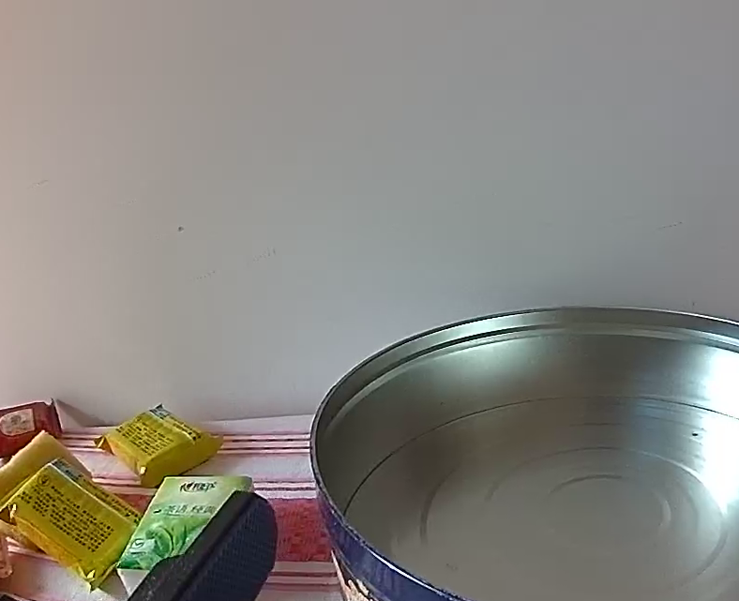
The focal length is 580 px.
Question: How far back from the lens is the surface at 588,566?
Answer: Roughly 8.6 in.

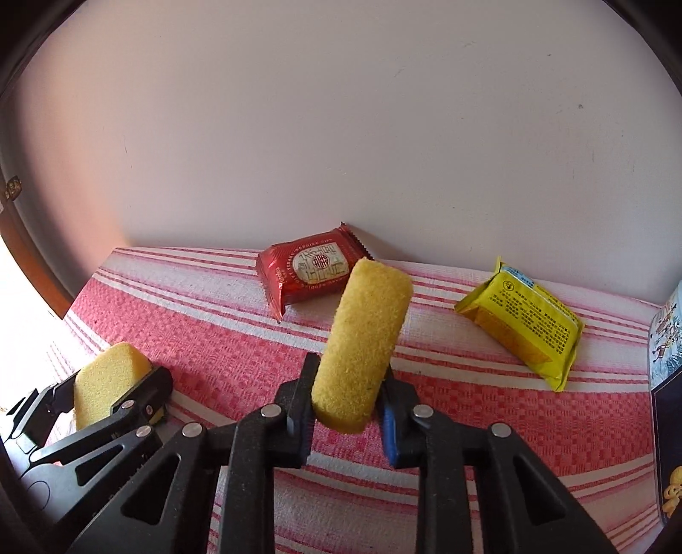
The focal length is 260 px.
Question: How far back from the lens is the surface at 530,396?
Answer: Roughly 4.2 in.

